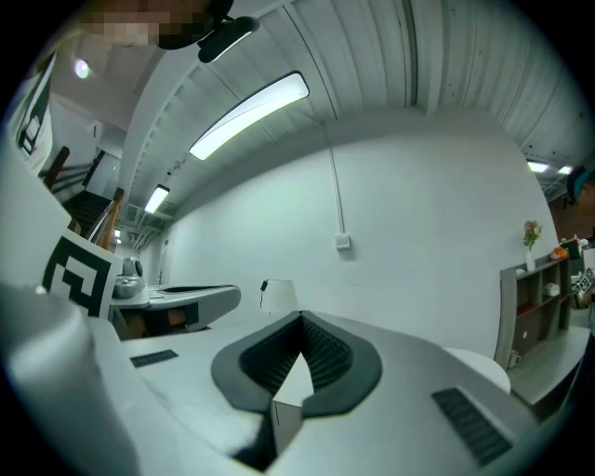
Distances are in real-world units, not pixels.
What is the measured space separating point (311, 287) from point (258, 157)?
164.8cm

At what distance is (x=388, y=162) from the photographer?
85.9 centimetres

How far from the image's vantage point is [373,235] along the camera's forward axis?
806mm

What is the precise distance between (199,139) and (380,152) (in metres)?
1.597

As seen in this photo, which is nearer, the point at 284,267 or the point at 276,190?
the point at 284,267

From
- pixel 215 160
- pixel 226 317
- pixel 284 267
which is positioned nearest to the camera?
pixel 284 267

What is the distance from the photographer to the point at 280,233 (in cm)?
112.9

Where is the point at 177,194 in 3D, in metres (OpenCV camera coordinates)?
(-2.526, -0.957, 2.312)

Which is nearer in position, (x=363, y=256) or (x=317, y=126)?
(x=363, y=256)

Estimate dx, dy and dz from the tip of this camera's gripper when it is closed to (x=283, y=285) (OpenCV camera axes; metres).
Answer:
(-0.082, 0.194, 0.649)

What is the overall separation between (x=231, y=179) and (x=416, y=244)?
83.95 inches

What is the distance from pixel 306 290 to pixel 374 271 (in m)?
0.446

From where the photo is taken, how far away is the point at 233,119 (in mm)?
882

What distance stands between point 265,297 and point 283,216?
0.673 m

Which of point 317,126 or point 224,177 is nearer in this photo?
point 317,126

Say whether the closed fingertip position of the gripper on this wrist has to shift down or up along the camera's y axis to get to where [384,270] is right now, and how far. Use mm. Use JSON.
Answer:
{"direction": "down", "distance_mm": 113}

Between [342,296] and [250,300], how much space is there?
29.77 inches

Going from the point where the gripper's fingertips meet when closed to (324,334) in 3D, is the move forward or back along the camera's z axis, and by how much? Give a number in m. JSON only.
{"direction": "back", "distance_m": 0.030}

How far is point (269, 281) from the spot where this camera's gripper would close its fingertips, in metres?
0.719

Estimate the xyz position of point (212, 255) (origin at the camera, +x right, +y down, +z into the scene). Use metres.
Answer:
(-1.035, 0.169, 1.528)

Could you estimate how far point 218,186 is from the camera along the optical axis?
1936 millimetres

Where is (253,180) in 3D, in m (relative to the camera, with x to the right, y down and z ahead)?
(-0.528, -0.692, 1.510)

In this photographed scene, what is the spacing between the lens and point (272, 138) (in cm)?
150.4

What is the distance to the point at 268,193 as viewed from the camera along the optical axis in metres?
1.323

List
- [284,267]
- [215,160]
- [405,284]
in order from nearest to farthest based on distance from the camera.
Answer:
[405,284] < [284,267] < [215,160]

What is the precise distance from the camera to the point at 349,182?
963 millimetres

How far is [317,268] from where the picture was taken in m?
0.918
